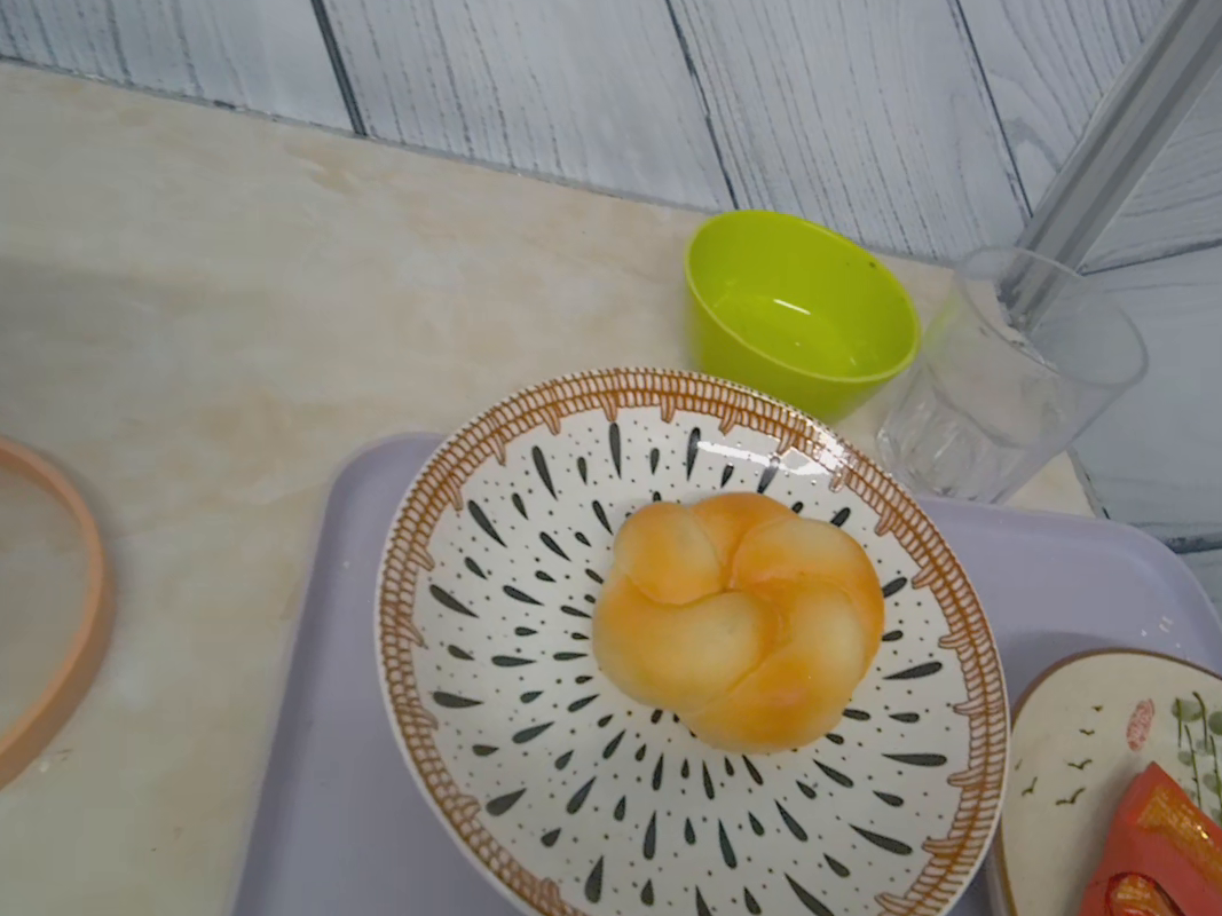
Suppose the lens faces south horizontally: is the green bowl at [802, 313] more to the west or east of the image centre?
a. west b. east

a. west

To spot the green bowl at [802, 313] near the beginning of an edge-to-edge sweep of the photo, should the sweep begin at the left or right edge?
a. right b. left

a. right

